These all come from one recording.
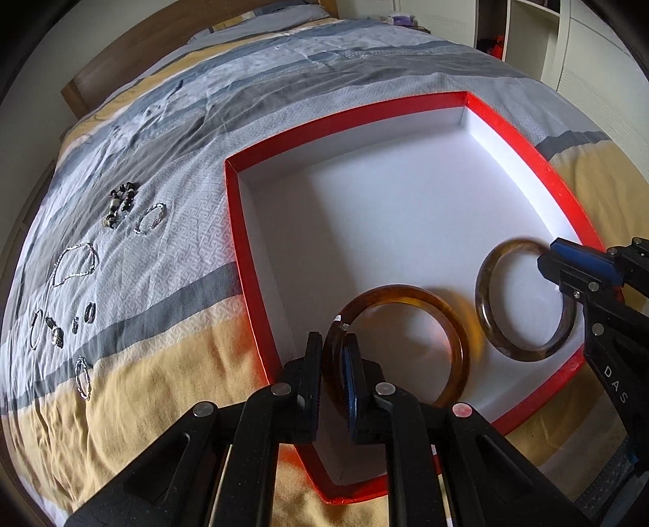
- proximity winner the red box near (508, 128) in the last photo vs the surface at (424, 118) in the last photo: the red box near (508, 128) in the last photo
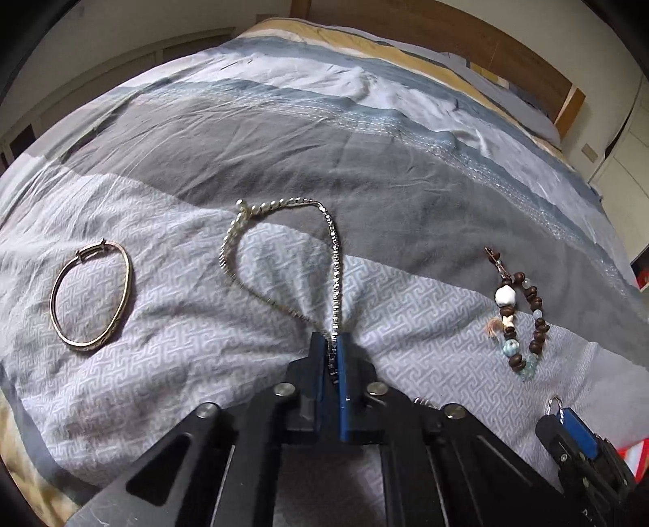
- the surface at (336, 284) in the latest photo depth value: 5 inches
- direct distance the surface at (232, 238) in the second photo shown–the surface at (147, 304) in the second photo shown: 2 inches
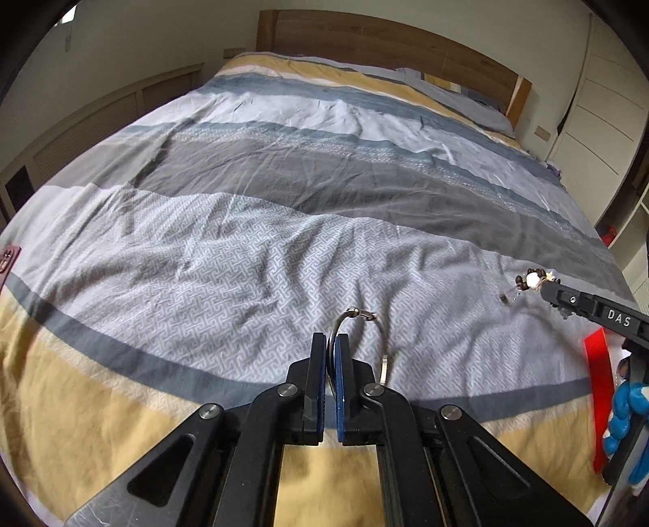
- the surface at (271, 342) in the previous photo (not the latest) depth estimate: 4 inches
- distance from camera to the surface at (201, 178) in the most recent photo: 10 inches
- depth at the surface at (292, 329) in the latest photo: 7 inches
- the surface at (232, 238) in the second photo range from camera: 5 inches
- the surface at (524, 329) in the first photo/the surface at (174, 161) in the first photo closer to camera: the surface at (524, 329) in the first photo
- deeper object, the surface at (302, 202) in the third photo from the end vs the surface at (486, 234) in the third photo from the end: the surface at (302, 202) in the third photo from the end
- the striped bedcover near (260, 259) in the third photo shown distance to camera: 8 inches
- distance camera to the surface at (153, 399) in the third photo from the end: 5 inches
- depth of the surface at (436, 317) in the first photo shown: 5 inches
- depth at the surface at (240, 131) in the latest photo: 15 inches
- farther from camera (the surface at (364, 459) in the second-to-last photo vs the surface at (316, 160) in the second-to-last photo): the surface at (316, 160) in the second-to-last photo
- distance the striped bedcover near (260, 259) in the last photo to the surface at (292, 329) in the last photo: 3 inches
